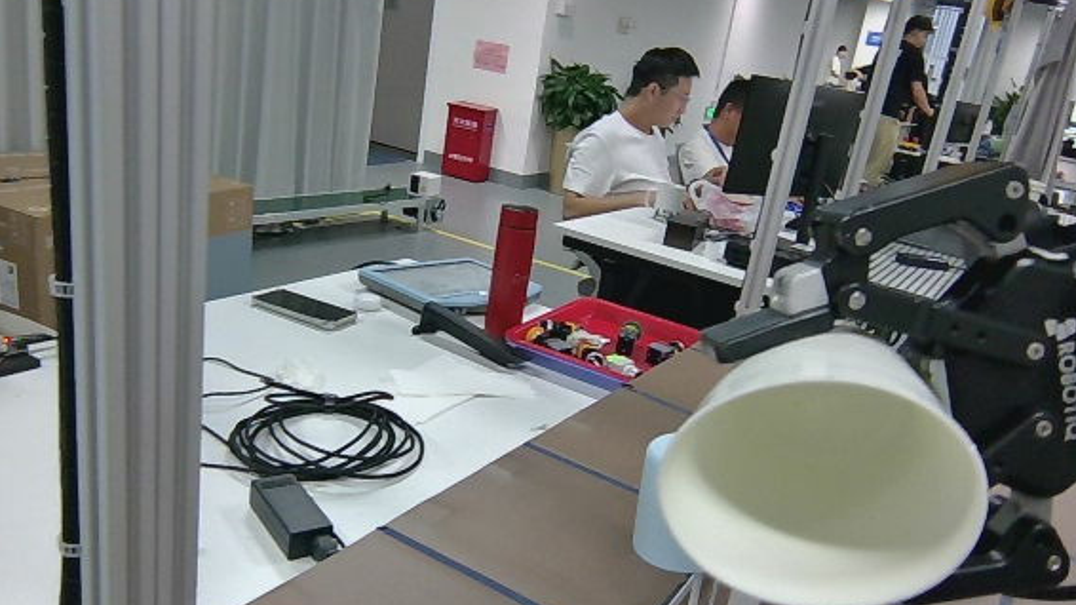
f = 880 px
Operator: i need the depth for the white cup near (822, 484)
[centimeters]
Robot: Approx. 26.7 cm.
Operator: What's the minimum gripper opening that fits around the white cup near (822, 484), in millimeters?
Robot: Approx. 79 mm.
